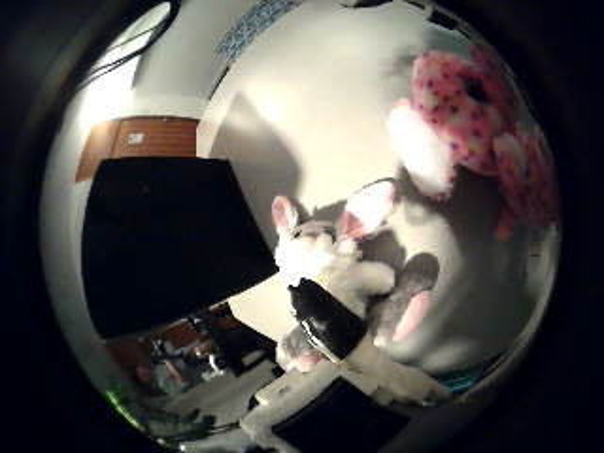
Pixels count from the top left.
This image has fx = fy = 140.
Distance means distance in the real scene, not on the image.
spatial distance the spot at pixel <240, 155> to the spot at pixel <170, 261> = 225 millimeters
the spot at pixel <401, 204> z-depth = 111 millimeters
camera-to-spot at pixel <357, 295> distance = 104 millimeters
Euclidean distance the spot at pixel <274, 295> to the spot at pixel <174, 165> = 302 millimeters
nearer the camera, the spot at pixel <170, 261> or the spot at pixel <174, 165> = The spot at pixel <170, 261>
